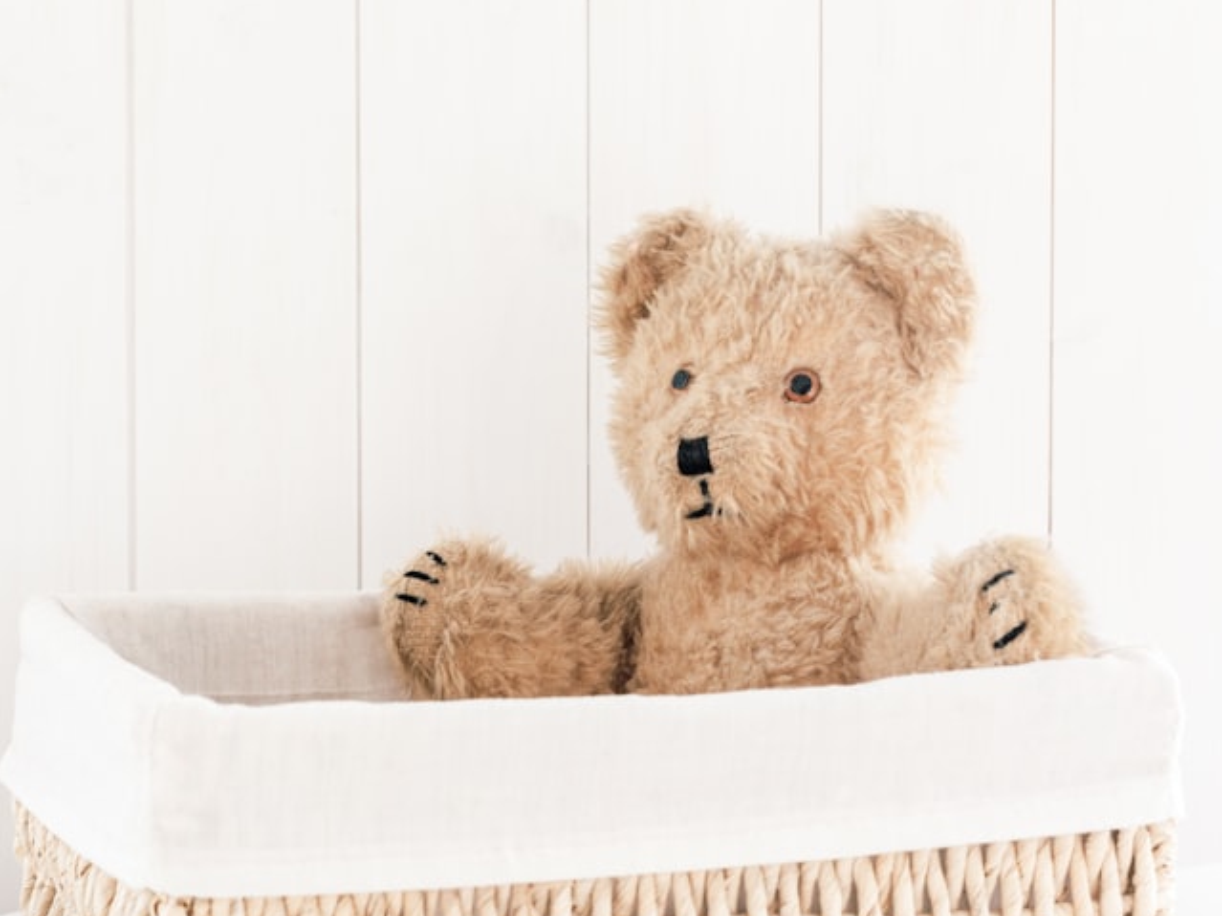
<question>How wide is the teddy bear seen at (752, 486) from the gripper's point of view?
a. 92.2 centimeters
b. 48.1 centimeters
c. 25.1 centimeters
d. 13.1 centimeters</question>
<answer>c.</answer>
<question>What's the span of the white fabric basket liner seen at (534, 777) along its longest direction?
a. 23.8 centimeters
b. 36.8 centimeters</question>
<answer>b.</answer>
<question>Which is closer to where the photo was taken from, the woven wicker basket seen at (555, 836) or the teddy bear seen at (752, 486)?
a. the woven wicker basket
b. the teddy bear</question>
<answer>a.</answer>
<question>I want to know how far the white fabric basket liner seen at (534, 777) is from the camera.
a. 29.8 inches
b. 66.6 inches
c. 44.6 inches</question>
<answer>a.</answer>
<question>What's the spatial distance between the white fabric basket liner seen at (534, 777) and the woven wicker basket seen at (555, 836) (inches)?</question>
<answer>0.8 inches</answer>
